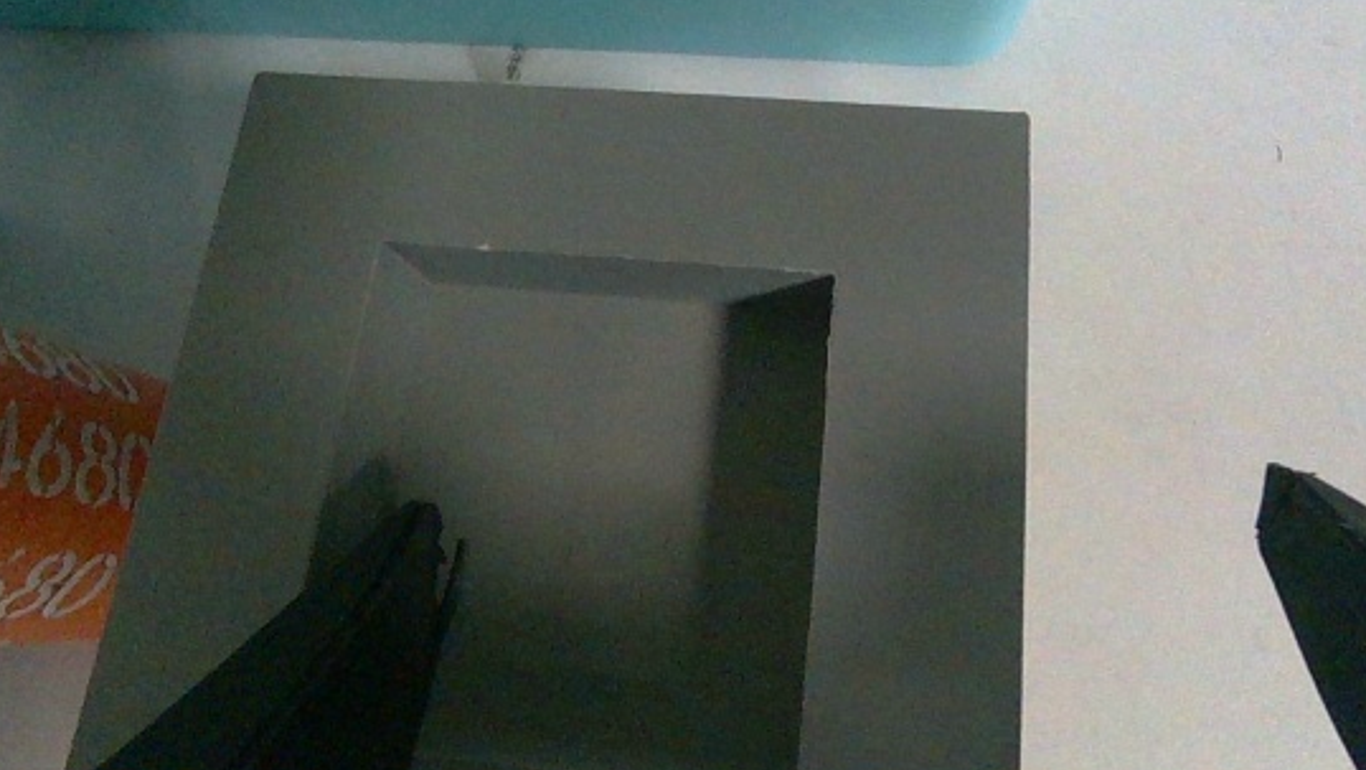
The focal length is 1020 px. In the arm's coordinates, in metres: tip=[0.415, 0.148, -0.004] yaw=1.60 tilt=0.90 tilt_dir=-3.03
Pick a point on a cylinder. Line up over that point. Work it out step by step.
Cylinder: at (29, 506)
Going straight down, the gripper lands at: (807, 513)
Error right in the image ~ -0.101 m
Error up in the image ~ 0.004 m
Image right, in the arm's axes = (cos(yaw), sin(yaw)) = (cos(1.60), sin(1.60)) = (-0.029, 1.000)
Image up, in the arm's axes = (-sin(yaw), cos(yaw)) = (-1.000, -0.029)
Move = error right * image right + error up * image up = -0.101 * (-0.029, 1.000) + 0.004 * (-1.000, -0.029) = (-0.001, -0.101) m
Target = tip + move = (0.415, 0.148) + (-0.001, -0.101) = (0.414, 0.047) m
Distance to move = sqrt((-0.001)**2 + (-0.101)**2) = 0.101 m
Lined up already (within 0.02 m)? 0.101 >= 0.02, so no
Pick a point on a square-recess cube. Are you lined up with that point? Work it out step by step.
Square-recess cube: at (930, 430)
Going straight down, the gripper lands at: (807, 513)
Error right in the image ~ 0.012 m
Error up in the image ~ 0.008 m
Image right, in the arm's axes = (cos(yaw), sin(yaw)) = (cos(1.60), sin(1.60)) = (-0.029, 1.000)
Image up, in the arm's axes = (-sin(yaw), cos(yaw)) = (-1.000, -0.029)
Move = error right * image right + error up * image up = 0.012 * (-0.029, 1.000) + 0.008 * (-1.000, -0.029) = (-0.008, 0.012) m
Target = tip + move = (0.415, 0.148) + (-0.008, 0.012) = (0.407, 0.160) m
Distance to move = sqrt((-0.008)**2 + 0.012**2) = 0.014 m
Lined up (within 0.02 m)? 0.014 < 0.02, so yes
